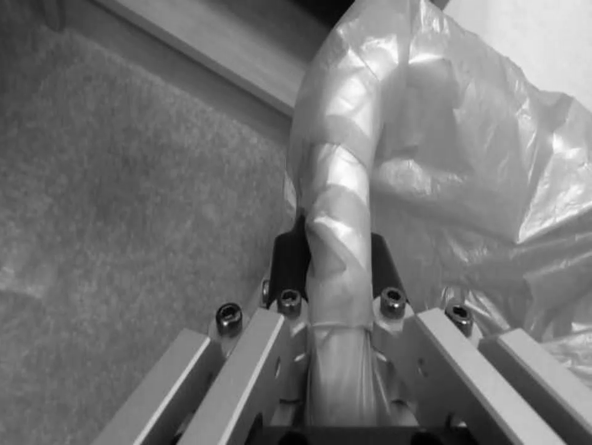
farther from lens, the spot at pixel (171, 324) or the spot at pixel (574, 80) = the spot at pixel (574, 80)
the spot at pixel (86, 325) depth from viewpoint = 280 millimeters
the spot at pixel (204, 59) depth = 365 millimeters
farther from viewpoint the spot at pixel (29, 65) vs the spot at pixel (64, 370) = the spot at pixel (29, 65)
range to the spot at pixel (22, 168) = 299 millimeters
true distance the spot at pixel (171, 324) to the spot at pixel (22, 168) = 190 millimeters
